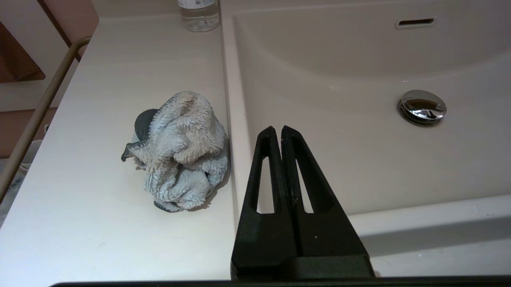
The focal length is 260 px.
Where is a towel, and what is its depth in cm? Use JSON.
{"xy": [182, 149], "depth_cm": 20.9}
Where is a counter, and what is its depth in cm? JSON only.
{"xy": [99, 99], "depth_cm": 36.4}
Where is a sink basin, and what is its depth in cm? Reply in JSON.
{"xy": [359, 160], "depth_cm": 31.0}
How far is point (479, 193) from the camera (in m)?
0.28
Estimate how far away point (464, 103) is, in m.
0.38
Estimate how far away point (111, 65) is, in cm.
42.1
